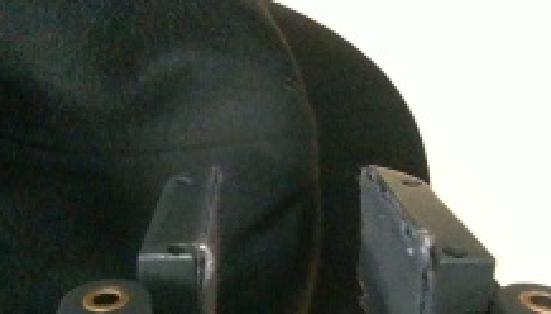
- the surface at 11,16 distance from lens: 125 mm
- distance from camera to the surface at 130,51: 129 mm
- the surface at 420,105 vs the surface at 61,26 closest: The surface at 61,26
